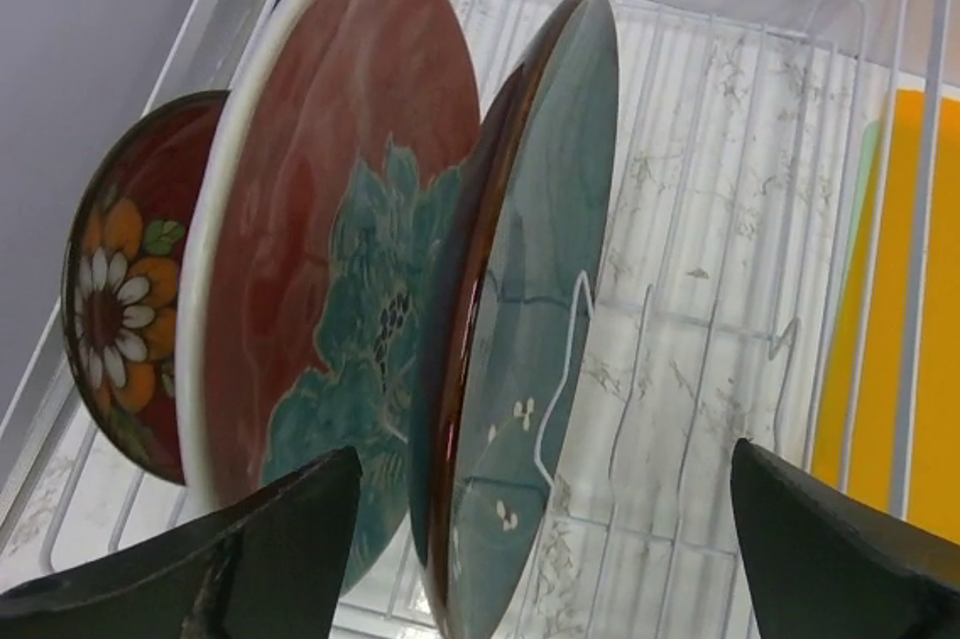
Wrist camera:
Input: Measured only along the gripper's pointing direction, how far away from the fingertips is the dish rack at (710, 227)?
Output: 22.4 cm
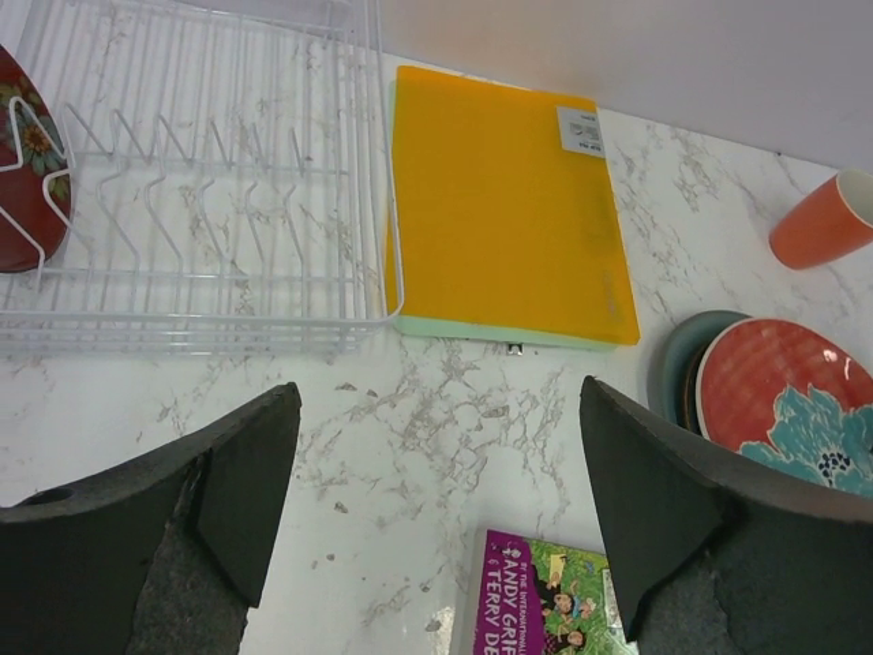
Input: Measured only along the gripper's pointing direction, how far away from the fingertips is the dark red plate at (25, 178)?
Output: 23.4 cm
